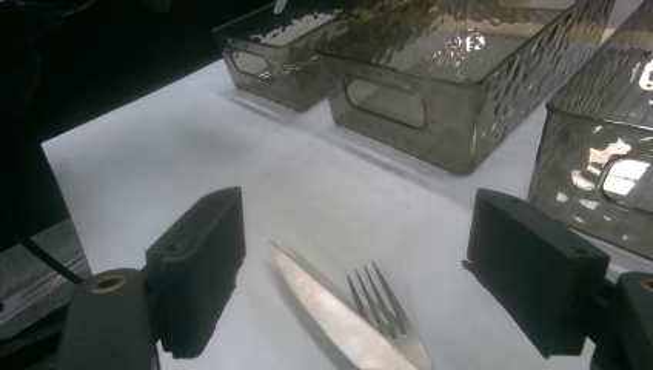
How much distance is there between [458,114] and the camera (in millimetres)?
218

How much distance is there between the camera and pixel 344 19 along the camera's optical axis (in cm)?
35.7

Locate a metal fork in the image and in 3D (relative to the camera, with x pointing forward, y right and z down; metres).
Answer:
[378,302], at (0.195, 0.031, 0.068)

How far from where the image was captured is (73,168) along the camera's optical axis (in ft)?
1.27

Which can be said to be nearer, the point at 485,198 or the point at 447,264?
the point at 485,198

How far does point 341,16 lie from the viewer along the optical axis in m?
0.35

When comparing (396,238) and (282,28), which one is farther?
(282,28)

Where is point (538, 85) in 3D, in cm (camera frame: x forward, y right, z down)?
(27.1, 17.4, -8.2)

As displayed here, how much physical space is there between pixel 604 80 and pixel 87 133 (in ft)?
1.85

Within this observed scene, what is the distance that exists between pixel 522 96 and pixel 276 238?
21.8cm

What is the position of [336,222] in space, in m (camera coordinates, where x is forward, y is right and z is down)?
(0.245, 0.008, 0.027)

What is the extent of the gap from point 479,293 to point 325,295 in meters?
0.09

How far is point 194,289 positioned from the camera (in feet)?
0.22

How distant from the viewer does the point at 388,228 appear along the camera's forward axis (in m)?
0.23

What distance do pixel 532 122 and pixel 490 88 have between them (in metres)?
0.10

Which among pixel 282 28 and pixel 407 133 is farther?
pixel 282 28

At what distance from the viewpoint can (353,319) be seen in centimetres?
17.6

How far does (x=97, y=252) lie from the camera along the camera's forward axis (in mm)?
274
